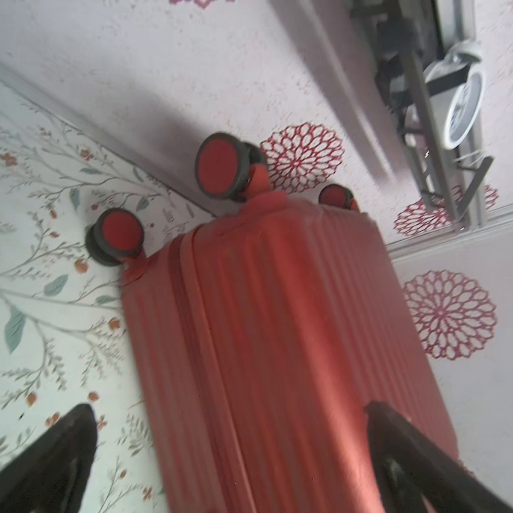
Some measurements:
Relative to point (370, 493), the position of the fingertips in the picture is higher.
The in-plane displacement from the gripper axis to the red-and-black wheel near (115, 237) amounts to 0.138 m to the left and 0.041 m down.
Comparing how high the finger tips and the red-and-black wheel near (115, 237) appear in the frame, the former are lower.
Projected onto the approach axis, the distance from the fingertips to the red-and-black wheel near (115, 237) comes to 0.232 m.
